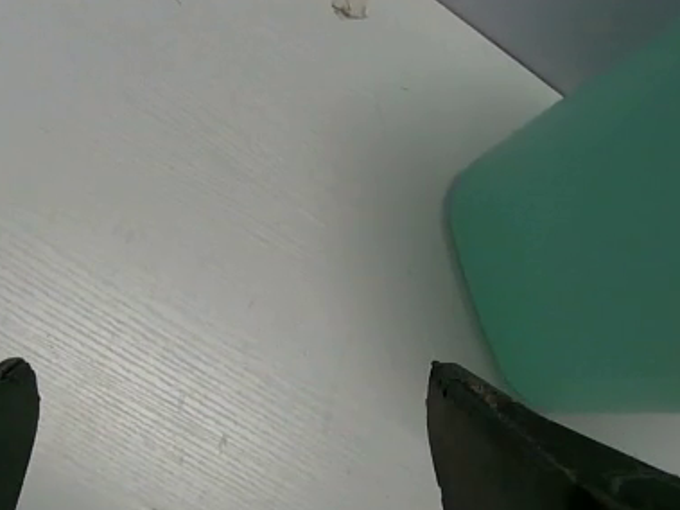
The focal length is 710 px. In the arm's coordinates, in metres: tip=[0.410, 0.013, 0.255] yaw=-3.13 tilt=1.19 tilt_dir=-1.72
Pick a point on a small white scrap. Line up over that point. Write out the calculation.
Small white scrap: at (348, 4)
Going straight down, the gripper lands at: (70, 446)
Offset right in the picture: about 0.161 m
Offset up in the picture: about 0.299 m
Picture right, in the arm's axes = (cos(yaw), sin(yaw)) = (cos(-3.13), sin(-3.13)) = (-1.000, -0.012)
Picture up, in the arm's axes = (-sin(yaw), cos(yaw)) = (0.012, -1.000)
Move = offset right * picture right + offset up * picture up = 0.161 * (-1.000, -0.012) + 0.299 * (0.012, -1.000) = (-0.157, -0.301) m
Target = tip + move = (0.410, 0.013) + (-0.157, -0.301) = (0.253, -0.288) m
Distance to move = sqrt((-0.157)^2 + (-0.301)^2) = 0.339 m
Already lined up (within 0.02 m)? 0.339 >= 0.02, so no
